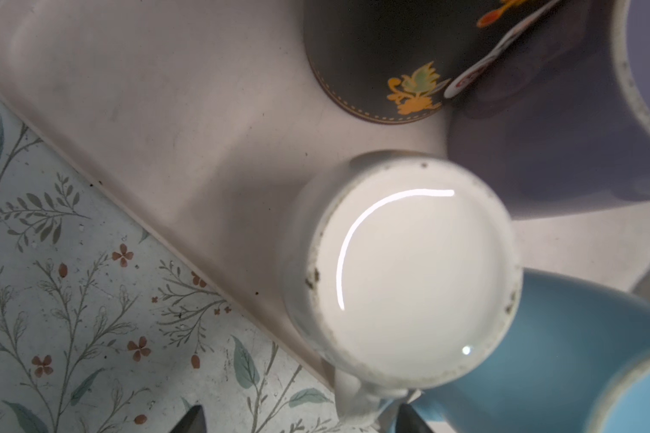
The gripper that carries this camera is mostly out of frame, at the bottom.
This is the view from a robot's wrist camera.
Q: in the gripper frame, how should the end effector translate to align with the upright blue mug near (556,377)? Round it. right by 7 centimeters / up by 2 centimeters
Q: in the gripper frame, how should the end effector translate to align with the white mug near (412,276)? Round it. right by 3 centimeters / up by 5 centimeters
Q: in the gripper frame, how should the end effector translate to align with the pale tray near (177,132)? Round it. left by 7 centimeters / up by 7 centimeters
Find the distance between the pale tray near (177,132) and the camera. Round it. 17 centimeters
